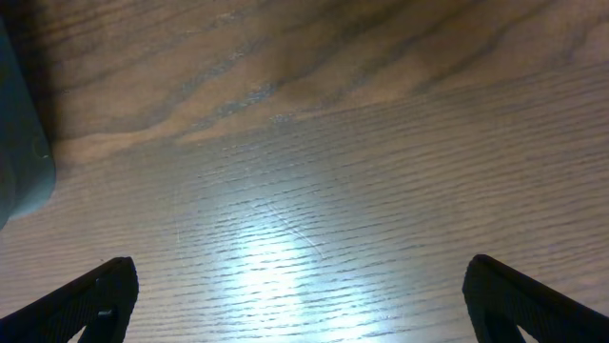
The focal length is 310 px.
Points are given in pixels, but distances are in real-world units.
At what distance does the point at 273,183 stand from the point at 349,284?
8.0cm

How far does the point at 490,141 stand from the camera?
166 millimetres

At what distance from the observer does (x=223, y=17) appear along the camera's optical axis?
0.17m

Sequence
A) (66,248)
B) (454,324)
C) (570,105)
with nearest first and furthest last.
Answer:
(570,105) → (454,324) → (66,248)

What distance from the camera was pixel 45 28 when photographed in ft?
0.63

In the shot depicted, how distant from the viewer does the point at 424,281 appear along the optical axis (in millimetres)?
187

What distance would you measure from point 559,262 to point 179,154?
23.3cm

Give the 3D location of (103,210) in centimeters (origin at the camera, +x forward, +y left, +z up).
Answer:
(21.2, 13.7, -2.8)

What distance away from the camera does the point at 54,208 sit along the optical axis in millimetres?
218

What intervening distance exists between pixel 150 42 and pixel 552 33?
8.58 inches

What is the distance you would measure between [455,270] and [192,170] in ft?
0.56

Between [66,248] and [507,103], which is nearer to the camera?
[507,103]

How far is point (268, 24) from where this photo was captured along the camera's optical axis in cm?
17.2

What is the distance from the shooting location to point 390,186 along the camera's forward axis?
17.9cm

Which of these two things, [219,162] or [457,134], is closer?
[457,134]

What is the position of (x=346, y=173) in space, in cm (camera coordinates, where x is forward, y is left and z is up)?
(18.1, -2.6, -0.2)

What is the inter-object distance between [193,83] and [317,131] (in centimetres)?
8.0

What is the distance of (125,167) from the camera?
0.20 m

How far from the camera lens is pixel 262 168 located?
189 mm

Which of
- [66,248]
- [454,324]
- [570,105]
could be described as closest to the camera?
[570,105]

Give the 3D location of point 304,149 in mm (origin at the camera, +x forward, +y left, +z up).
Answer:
(182, -2, 12)

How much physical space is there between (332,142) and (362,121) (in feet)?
0.07
